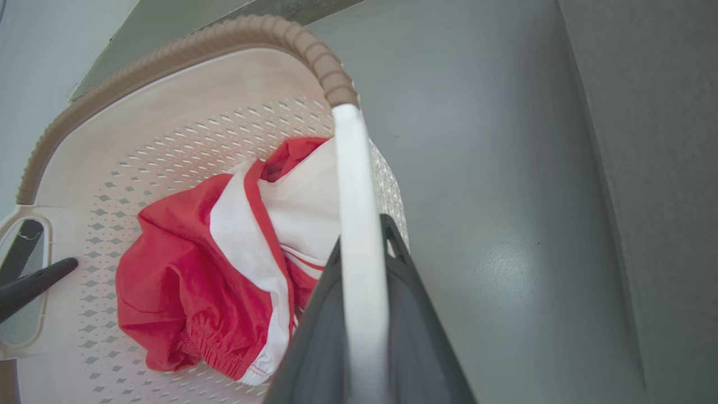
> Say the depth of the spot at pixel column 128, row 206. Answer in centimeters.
I'd estimate 22.8 cm.
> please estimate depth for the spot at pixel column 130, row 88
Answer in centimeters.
The spot at pixel column 130, row 88 sits about 14.4 cm away.
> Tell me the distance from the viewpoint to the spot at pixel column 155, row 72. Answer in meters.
Close to 0.136 m.
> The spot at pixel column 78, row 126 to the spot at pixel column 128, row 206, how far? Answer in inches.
I get 3.4 in.
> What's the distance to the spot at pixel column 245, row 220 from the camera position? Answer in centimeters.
Around 17.7 cm.
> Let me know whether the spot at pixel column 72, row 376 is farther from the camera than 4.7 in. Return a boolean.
true
